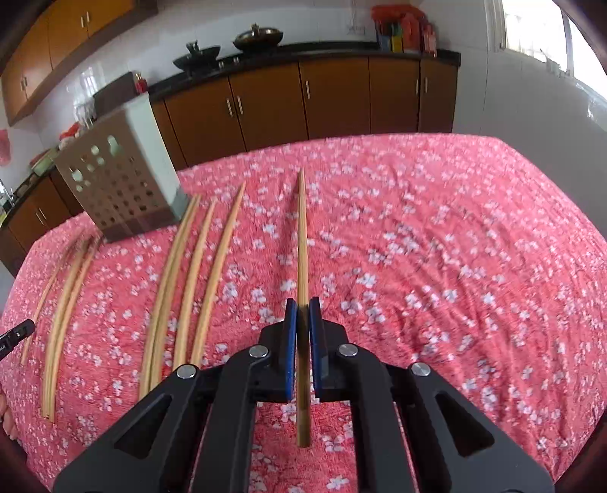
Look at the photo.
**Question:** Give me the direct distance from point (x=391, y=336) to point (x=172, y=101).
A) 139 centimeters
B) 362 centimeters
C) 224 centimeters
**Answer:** A

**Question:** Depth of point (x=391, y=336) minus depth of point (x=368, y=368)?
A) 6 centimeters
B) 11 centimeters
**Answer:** A

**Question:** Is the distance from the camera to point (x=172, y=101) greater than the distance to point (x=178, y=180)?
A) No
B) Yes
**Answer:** B

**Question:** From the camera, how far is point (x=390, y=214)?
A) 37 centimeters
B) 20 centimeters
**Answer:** B

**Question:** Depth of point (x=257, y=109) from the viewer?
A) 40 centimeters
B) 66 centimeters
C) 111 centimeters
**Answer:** C

